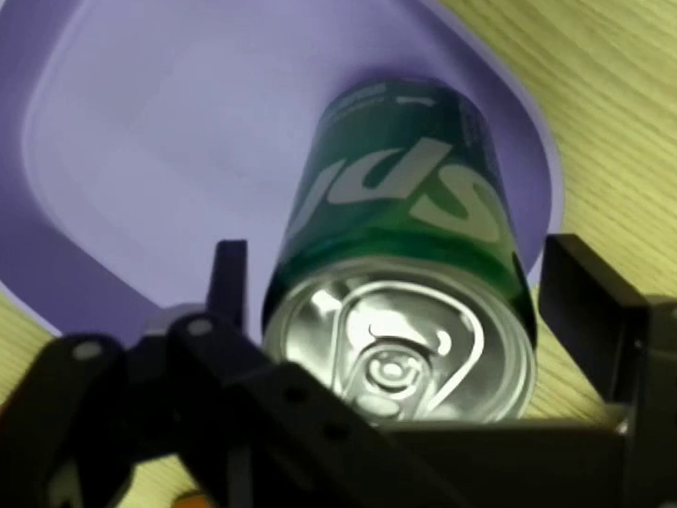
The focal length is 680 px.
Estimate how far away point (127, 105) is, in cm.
24.3
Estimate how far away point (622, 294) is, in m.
0.128
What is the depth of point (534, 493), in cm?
8.1
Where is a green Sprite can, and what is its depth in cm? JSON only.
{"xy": [399, 308], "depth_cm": 13.1}
